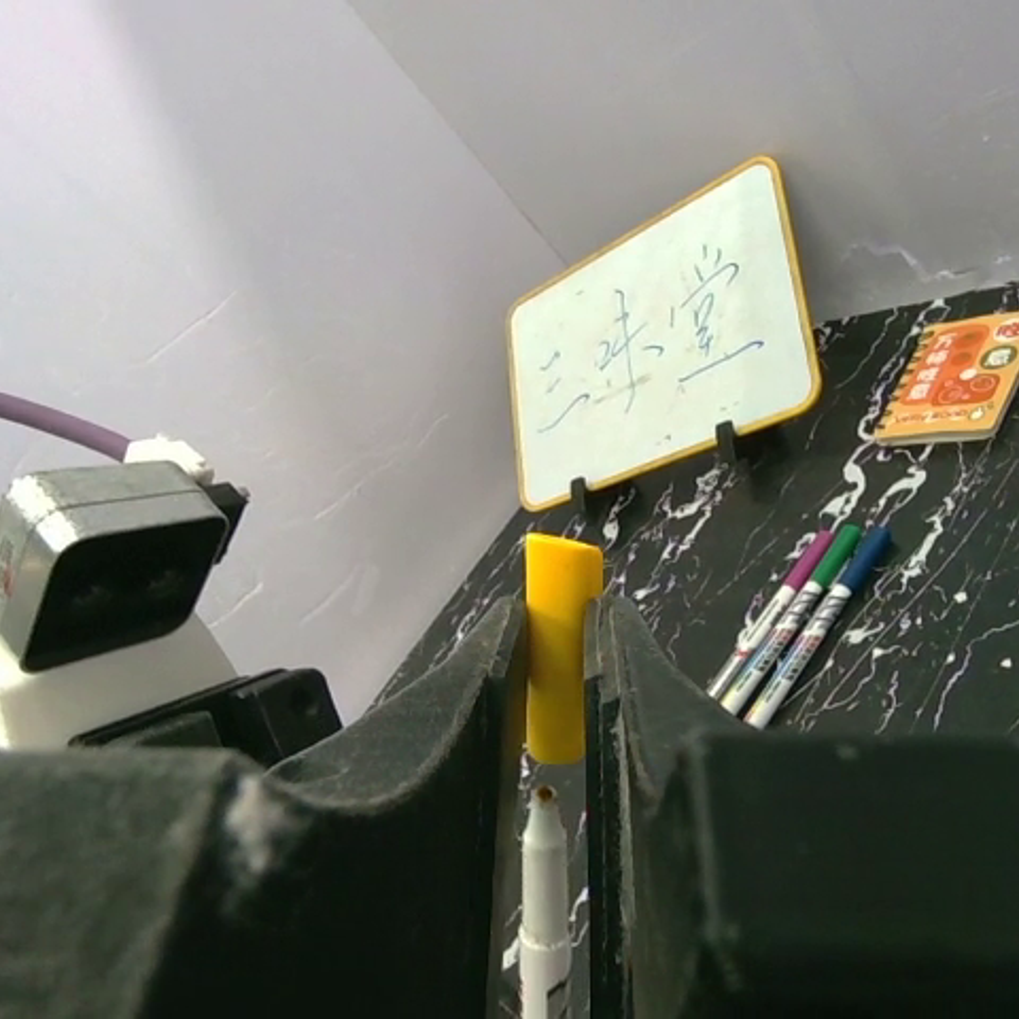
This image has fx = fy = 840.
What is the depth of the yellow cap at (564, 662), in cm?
14.6
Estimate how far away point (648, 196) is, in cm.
74.1
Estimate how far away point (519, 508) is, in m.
0.840
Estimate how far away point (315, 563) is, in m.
0.757
